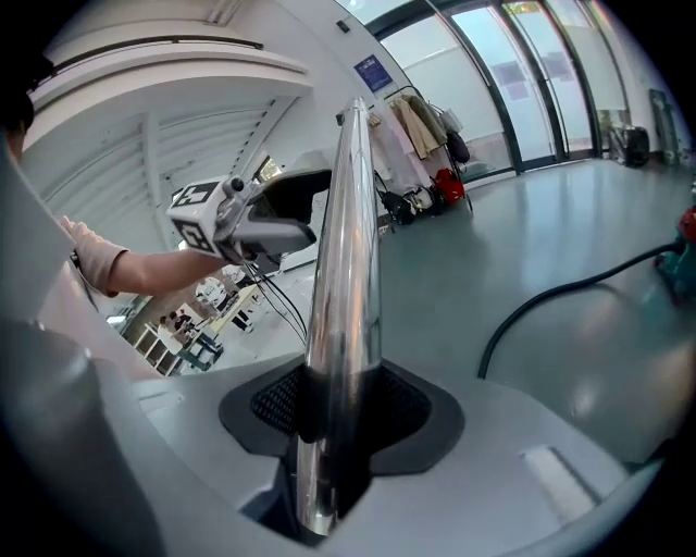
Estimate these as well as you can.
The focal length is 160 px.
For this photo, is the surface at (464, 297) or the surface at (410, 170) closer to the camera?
The surface at (464, 297) is nearer.
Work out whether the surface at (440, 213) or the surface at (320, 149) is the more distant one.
That would be the surface at (320, 149).
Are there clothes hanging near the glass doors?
Yes, on a rack.
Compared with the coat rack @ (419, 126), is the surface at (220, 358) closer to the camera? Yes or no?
No
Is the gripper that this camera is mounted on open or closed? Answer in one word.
Closed
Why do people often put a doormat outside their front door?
It lets people wipe dirt and water off their shoes before coming inside.
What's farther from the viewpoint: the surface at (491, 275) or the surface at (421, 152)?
The surface at (421, 152), it's more distant.
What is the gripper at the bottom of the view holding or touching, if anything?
A shiny metal tube
